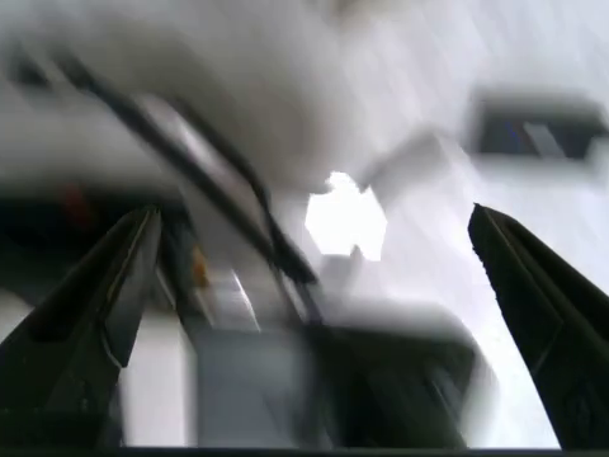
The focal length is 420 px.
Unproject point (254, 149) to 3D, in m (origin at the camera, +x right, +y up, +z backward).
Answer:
(-0.086, 0.135, -0.704)

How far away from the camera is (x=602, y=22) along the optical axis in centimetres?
67.3

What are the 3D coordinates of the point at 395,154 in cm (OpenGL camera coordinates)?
(15.6, 12.8, -72.2)

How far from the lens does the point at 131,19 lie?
614 mm

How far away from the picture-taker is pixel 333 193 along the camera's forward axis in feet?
2.434

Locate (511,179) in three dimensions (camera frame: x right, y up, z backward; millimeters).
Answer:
(370, 88, -754)

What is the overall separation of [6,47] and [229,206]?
465 millimetres

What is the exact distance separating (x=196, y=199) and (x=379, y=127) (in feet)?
1.159

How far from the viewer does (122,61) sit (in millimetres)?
634

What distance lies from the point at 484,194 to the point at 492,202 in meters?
0.020

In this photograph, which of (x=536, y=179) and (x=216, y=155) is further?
(x=536, y=179)

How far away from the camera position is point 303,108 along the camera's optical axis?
681 mm

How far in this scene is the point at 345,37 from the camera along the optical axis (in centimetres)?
64.4

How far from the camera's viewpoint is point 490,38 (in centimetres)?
66.5

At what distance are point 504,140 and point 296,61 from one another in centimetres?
37.9

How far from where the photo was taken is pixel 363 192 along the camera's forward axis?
2.439ft

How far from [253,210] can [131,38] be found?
346mm

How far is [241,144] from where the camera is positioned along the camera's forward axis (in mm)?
699

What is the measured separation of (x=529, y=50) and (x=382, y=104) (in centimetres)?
24.6

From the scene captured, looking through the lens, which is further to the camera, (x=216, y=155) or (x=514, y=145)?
(x=514, y=145)
